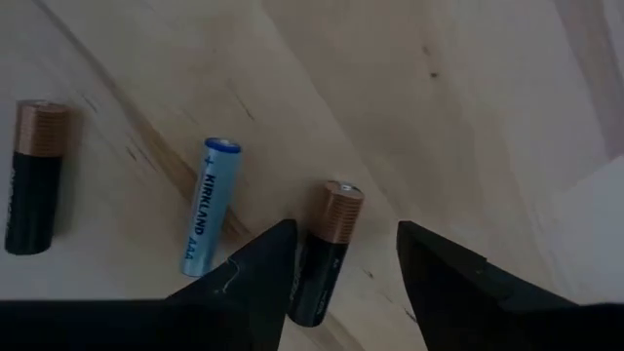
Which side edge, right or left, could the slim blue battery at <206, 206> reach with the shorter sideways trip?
Left.
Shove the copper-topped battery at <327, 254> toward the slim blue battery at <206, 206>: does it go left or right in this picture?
Left.
